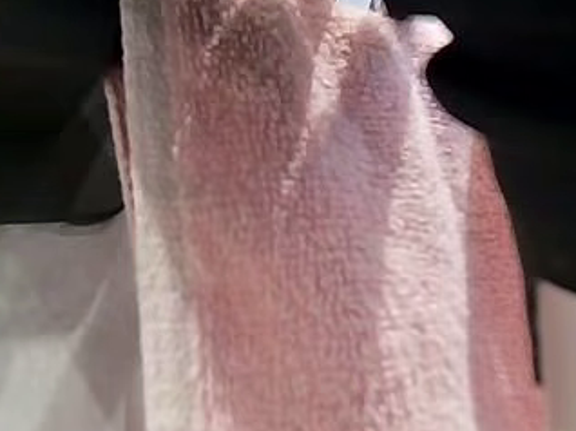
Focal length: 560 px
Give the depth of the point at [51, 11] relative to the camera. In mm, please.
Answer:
about 113 mm
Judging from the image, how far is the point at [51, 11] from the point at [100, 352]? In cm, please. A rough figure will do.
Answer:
about 11 cm
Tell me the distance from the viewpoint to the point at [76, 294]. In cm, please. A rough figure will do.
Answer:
about 18 cm
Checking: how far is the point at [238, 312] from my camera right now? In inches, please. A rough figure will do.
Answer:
about 5 in
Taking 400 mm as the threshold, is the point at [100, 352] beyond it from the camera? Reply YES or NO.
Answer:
NO
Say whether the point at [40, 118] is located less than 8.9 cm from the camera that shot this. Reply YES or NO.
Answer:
NO
